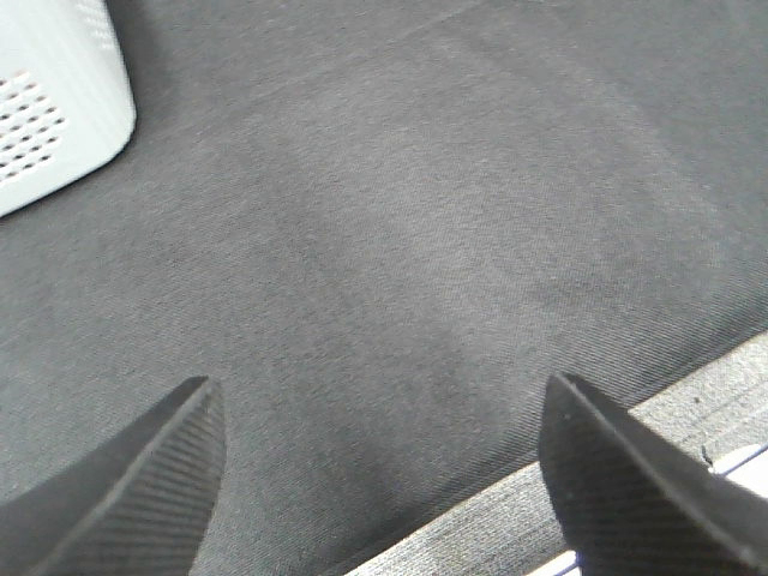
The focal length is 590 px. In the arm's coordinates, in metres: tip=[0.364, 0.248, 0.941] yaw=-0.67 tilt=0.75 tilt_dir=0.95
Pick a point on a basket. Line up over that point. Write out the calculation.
Basket: at (54, 108)
Where the gripper would land: (389, 470)
Offset right in the picture ≈ -0.189 m
Offset up in the picture ≈ 0.191 m
Picture right, in the arm's axes = (cos(yaw), sin(yaw)) = (cos(-0.67), sin(-0.67)) = (0.784, -0.621)
Picture up, in the arm's axes = (-sin(yaw), cos(yaw)) = (0.621, 0.784)
Move = offset right × picture right + offset up × picture up = -0.189 × (0.784, -0.621) + 0.191 × (0.621, 0.784) = (-0.030, 0.267) m
Target = tip + move = (0.364, 0.248) + (-0.030, 0.267) = (0.334, 0.515) m
Length of the move = √((-0.030)² + 0.267²) = 0.269 m
Lined up before moving (within 0.02 m)? 0.269 ≥ 0.02, so no
